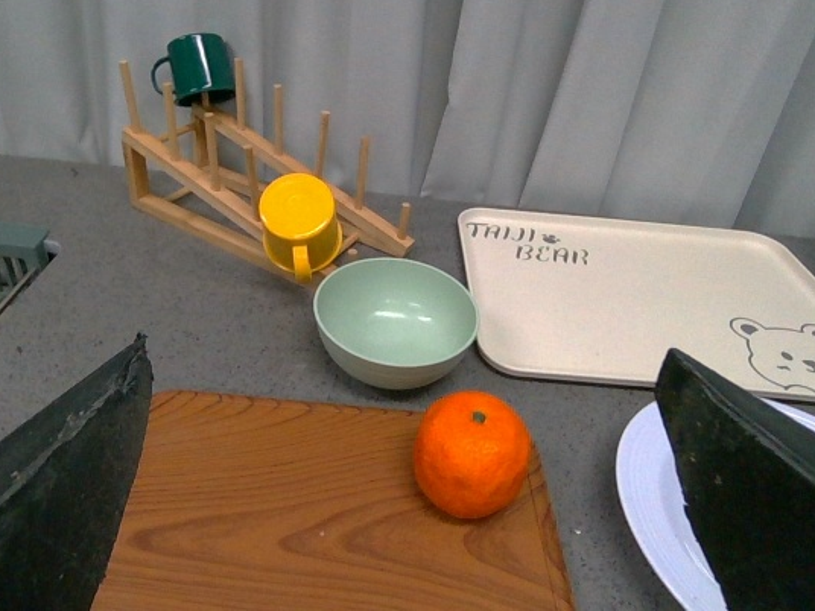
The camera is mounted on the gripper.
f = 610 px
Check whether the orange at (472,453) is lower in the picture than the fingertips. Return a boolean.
true
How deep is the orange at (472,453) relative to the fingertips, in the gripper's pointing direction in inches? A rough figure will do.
roughly 7 inches
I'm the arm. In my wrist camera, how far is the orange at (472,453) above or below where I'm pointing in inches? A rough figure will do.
8 inches down
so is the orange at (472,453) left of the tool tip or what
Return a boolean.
false
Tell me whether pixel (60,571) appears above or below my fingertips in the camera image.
below
